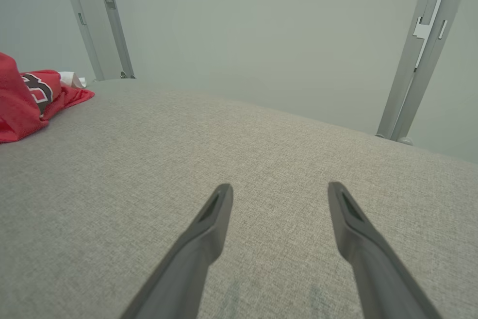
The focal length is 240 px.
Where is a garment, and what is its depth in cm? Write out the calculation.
Position in the image: (5, 99)
Edge pixels: (8, 56), (30, 134)
Size in the image = sqrt((30 - 8)**2 + (134 - 56)**2) = 81 px
Physical size ~ 8.9 cm
Depth = focal length * physical size / size in the image = 240 * 8.9 / 81 = 26.4 cm
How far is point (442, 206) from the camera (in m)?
0.206
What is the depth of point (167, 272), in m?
0.066
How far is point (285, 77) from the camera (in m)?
0.673
